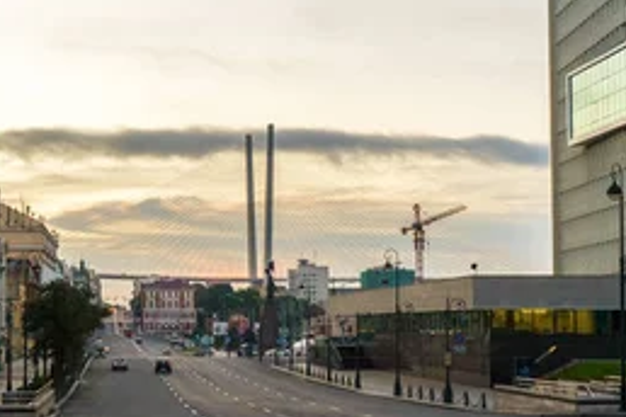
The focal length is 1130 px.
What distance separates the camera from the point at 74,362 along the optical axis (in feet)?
211

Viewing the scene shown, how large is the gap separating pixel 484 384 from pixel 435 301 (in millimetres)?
9354

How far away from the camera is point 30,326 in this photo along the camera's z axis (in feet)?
187

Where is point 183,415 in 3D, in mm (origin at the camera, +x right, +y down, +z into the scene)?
(-5325, 8547, 45761)

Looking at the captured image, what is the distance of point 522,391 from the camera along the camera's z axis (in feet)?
179

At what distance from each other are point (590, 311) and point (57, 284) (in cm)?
3315

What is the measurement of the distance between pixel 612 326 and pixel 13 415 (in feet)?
144

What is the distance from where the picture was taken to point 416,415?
4714cm

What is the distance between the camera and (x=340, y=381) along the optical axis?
7439 cm

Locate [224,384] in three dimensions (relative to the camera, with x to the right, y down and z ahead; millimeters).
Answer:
(-5861, 11671, 74092)

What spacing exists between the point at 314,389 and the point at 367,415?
930 inches

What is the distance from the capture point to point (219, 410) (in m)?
49.2

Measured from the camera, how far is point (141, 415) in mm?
46098

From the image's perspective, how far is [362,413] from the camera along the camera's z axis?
4796cm

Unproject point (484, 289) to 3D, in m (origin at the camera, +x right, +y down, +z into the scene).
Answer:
(10.13, 4.92, 69.13)

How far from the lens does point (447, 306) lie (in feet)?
242
